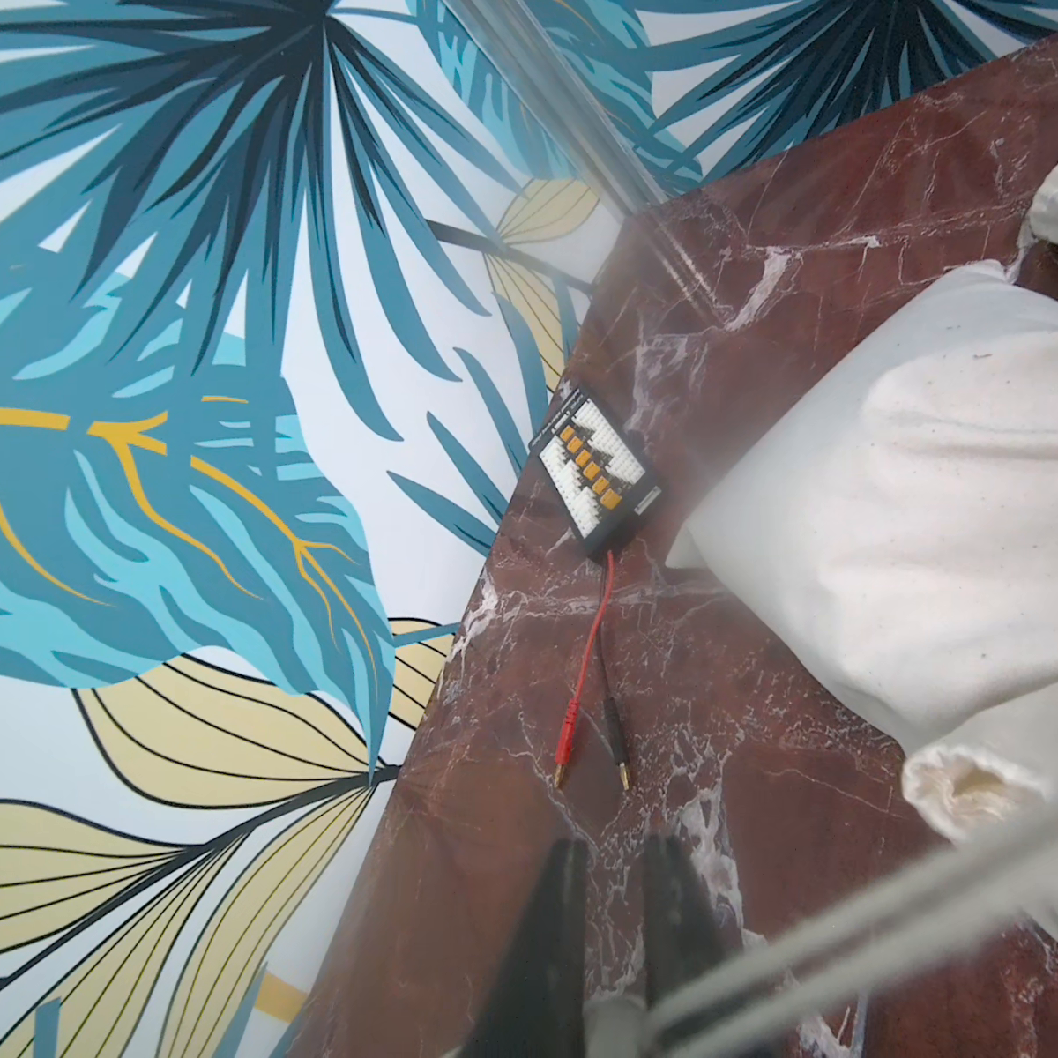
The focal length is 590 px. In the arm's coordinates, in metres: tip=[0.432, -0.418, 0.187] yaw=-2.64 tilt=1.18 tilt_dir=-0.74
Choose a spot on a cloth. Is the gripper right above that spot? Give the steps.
Cloth: pixel (1015, 534)
Spot straight below the gripper: (929, 914)
Gap right in the picture ≈ 0.069 m
Gap up in the picture ≈ 0.093 m
Picture right, in the arm's axes = (cos(yaw), sin(yaw)) = (cos(-2.64), sin(-2.64)) = (-0.877, -0.481)
Picture up, in the arm's axes = (-sin(yaw), cos(yaw)) = (0.481, -0.877)
Move = gap right × picture right + gap up × picture up = 0.069 × (-0.877, -0.481) + 0.093 × (0.481, -0.877) = (-0.016, -0.115) m
Goal = tip + move = (0.432, -0.418) + (-0.016, -0.115) = (0.416, -0.533) m
Distance to move = √((-0.016)² + (-0.115)²) = 0.116 m
Lined up (within 0.02 m)? 0.116 ≥ 0.02, so no
